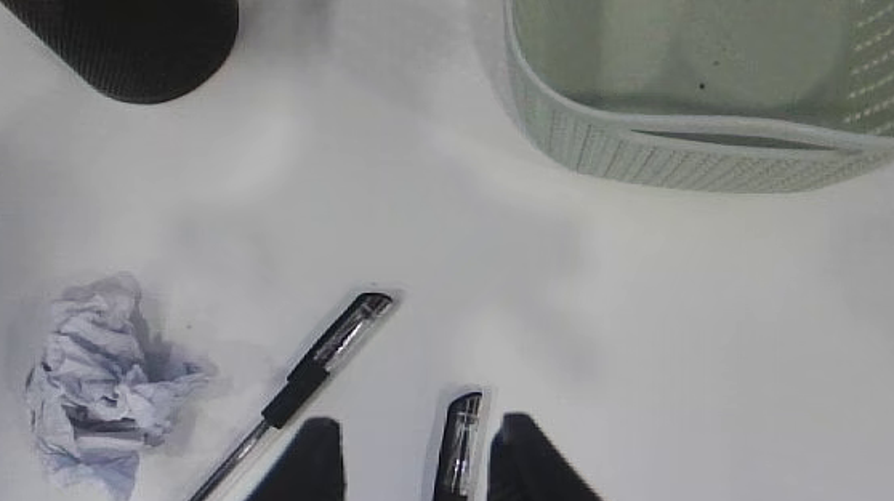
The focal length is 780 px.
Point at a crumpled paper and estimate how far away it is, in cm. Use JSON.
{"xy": [101, 376], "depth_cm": 29.0}
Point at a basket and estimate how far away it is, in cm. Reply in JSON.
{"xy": [702, 144], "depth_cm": 24.4}
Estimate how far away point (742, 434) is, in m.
0.298
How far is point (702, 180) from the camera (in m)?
0.290
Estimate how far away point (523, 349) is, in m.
0.312
